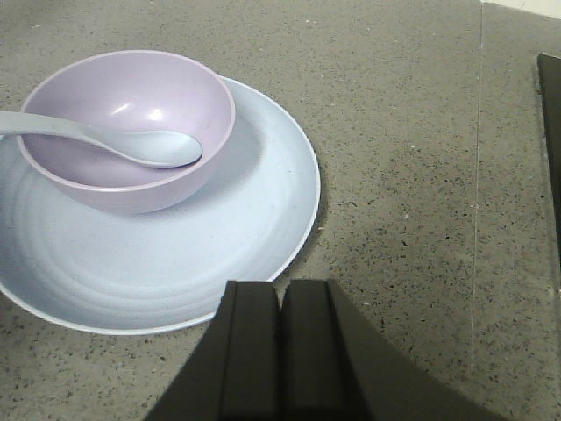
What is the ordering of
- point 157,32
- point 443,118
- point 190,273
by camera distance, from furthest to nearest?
point 157,32, point 443,118, point 190,273

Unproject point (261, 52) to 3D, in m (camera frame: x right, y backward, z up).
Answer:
(-0.018, -0.436, 0.145)

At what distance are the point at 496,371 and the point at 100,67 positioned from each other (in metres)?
0.329

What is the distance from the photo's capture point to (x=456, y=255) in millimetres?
308

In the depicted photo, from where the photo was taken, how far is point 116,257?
278 millimetres

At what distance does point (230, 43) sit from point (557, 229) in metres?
0.334

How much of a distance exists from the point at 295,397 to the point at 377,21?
1.612ft

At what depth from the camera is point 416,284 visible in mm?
291

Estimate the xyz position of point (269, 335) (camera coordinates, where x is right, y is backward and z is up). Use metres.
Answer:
(-0.002, -0.088, -0.028)

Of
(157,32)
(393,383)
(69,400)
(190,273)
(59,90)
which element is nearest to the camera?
(393,383)

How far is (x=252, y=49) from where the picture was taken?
0.438 metres

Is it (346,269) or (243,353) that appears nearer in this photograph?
(243,353)

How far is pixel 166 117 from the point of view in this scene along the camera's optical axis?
339mm

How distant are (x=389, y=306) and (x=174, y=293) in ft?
0.445

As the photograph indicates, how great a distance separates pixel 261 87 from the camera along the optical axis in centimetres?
40.2

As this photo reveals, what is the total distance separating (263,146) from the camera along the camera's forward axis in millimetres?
342

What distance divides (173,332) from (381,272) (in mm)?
139

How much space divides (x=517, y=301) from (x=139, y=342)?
242mm

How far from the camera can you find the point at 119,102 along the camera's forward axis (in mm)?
330

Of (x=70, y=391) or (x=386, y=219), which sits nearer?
(x=70, y=391)

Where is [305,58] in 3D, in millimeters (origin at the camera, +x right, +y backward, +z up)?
(26, -437, 139)

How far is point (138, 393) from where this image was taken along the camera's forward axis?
235 mm

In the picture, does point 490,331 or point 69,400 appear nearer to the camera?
point 69,400
